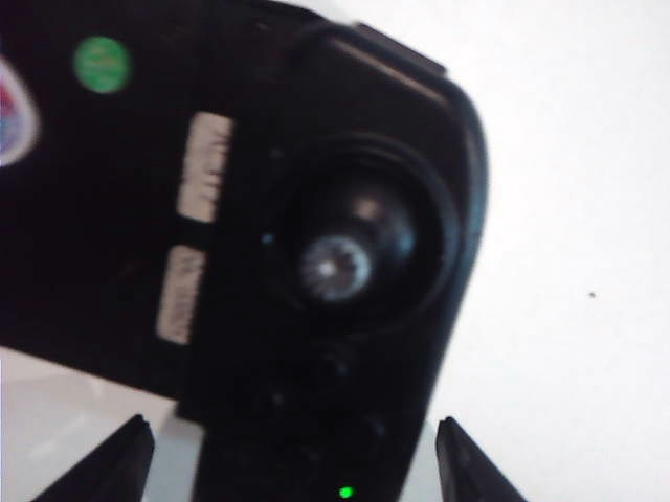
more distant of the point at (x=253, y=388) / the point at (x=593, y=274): the point at (x=593, y=274)
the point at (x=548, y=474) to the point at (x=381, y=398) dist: 73 mm
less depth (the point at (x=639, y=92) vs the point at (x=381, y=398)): the point at (x=381, y=398)
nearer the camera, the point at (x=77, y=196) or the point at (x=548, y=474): the point at (x=77, y=196)
